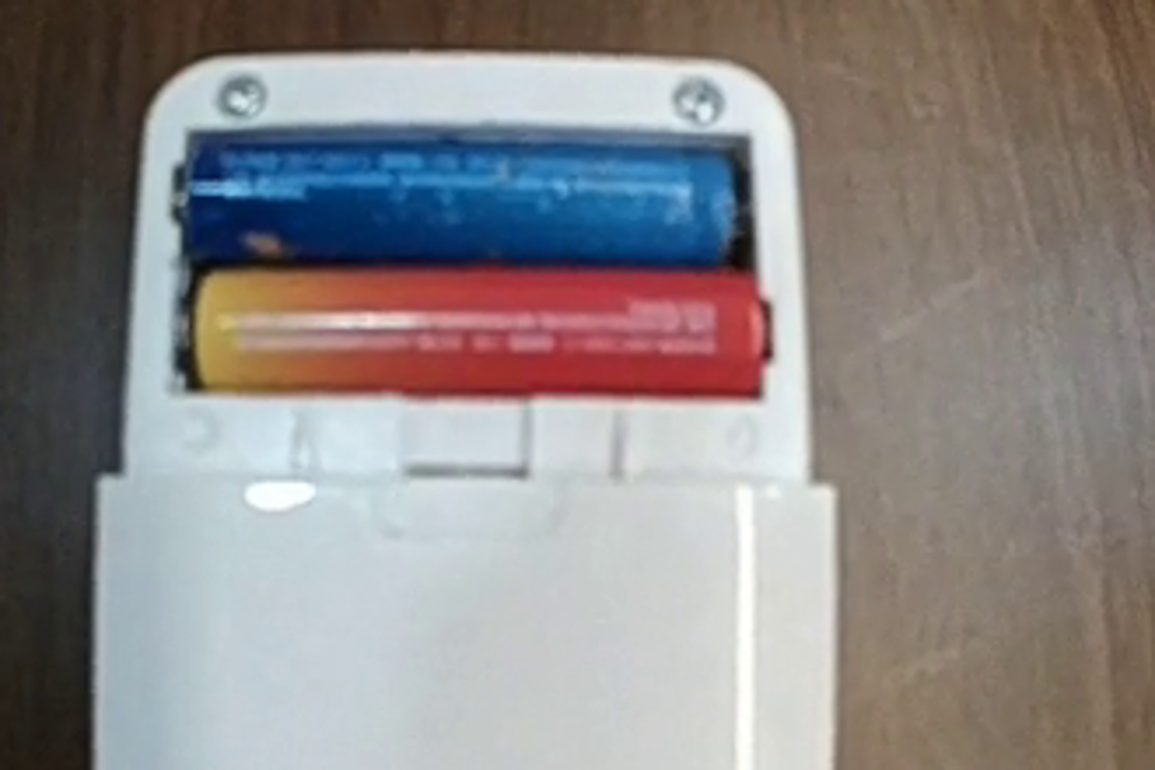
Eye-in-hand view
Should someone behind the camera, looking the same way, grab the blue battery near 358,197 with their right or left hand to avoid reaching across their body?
Left

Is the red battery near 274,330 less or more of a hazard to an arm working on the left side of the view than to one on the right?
More

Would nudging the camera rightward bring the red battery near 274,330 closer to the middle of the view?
No

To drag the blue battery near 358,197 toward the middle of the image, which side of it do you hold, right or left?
Right

